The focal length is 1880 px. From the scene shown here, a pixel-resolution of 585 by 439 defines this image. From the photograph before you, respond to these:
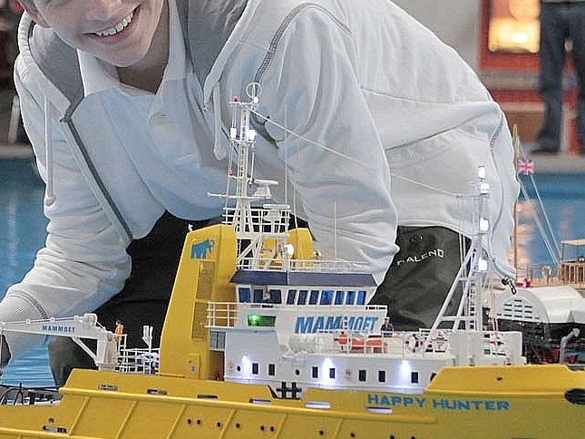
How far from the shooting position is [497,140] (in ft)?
16.5

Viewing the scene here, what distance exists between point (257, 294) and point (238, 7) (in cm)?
66

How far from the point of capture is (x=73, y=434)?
4671 mm

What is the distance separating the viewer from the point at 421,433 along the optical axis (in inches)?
167

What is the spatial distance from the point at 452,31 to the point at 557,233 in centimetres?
723

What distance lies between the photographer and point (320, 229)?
4295 mm

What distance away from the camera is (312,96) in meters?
4.19

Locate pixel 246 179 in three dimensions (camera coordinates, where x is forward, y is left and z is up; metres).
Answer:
(4.30, 0.11, 0.09)

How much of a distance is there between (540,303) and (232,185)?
2527 mm

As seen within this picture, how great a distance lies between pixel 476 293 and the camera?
171 inches

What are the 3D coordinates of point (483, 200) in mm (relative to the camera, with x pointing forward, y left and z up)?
(4404, -447, 44)

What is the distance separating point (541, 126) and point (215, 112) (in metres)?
13.7

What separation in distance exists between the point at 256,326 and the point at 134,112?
570 mm

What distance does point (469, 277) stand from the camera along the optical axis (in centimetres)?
435

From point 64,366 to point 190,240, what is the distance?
747 millimetres

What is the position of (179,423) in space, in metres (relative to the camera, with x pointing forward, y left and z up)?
(4.49, 0.27, -0.49)

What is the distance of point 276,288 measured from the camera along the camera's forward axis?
4.34 m

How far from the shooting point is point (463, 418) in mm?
4198
